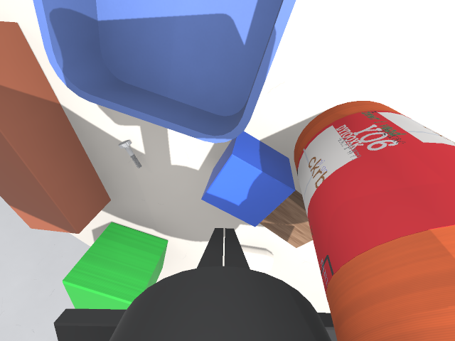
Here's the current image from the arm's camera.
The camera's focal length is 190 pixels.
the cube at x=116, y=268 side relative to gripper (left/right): left
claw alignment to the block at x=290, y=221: 41 mm to the right, 14 mm up
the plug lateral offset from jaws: 27 mm to the right
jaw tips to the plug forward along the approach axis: 17 mm
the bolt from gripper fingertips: 84 mm
